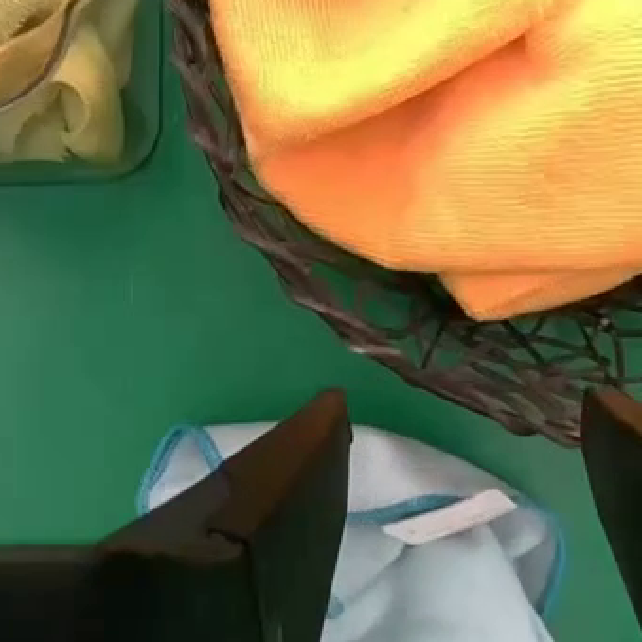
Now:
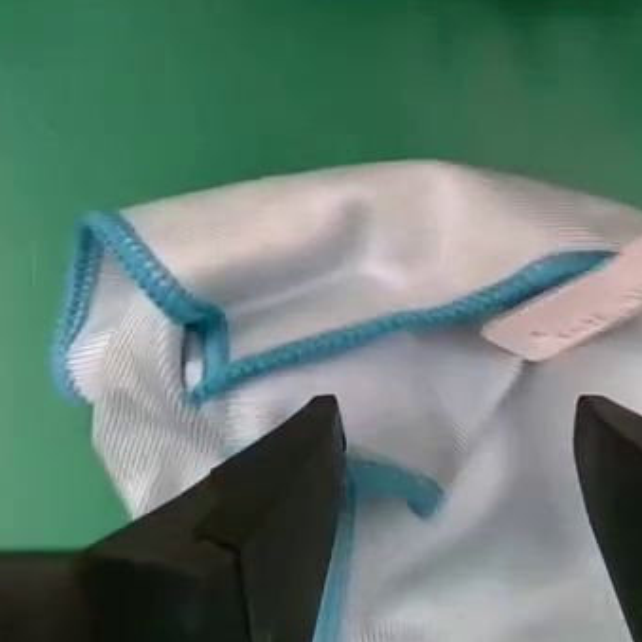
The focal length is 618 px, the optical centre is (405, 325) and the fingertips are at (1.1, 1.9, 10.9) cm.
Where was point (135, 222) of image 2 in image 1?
[210, 432]
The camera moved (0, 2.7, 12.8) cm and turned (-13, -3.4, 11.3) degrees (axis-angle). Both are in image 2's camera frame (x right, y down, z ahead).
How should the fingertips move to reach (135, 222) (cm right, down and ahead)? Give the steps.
In image 1: (210, 432)
Lens distortion: small
Corrected for the turn = (210, 432) rotated by (13, 3.4, -11.3) degrees = (263, 322)
Shift in x = 263 - 135 = 128 px
Pixels from centre = 263 - 405 = -142 px
Depth = (focal length × move right - pixels from centre × move ahead) / shift = (618 × 0 - (-142) × 12.8) / 128 = (0 - (-1817.6)) / 128 = 1817.6 / 128 = 14.2 cm
Right of the camera = (x - centre x) × depth / focal length = (135 - 405) × 14.2 / 618 = -6.2 cm
Down from the camera = (y - centre y) × depth / focal length = (222 - 325) × 14.2 / 618 = -2.4 cm
From the fingertips = (right, down, depth) - fingertips = (-6.2, -2.4, 14.2) - (1.1, 1.9, 10.9) = (-7.3, -4.3, 3.3) cm
Between the fingers? no
